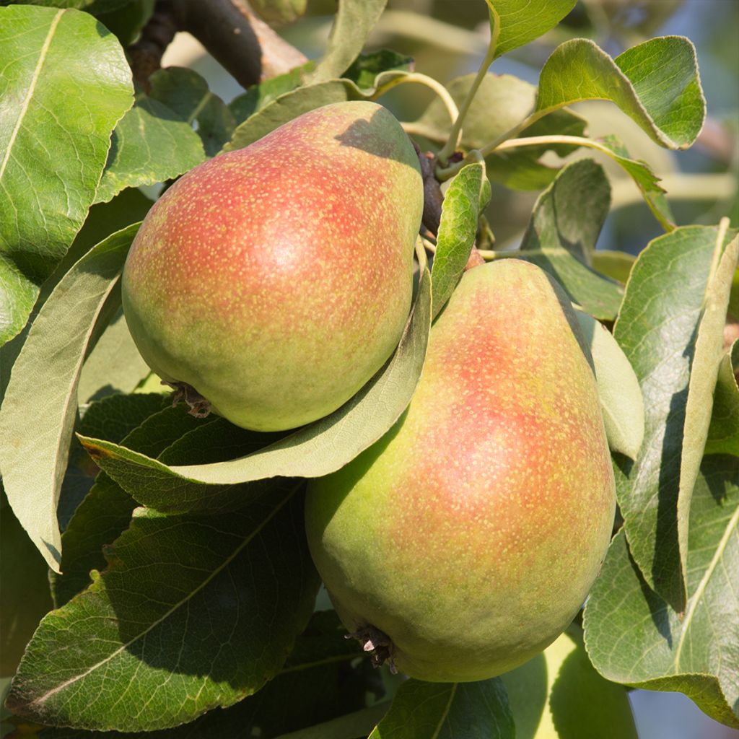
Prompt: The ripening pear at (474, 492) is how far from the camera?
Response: 30.9 cm.

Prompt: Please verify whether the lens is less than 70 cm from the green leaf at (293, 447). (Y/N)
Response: Y.

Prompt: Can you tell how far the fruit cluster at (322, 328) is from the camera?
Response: 30.6 cm.

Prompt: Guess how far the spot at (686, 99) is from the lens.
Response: 33.0 cm.

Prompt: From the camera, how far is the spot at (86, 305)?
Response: 34.4 cm.

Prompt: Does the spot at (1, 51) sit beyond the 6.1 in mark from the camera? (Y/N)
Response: Y.

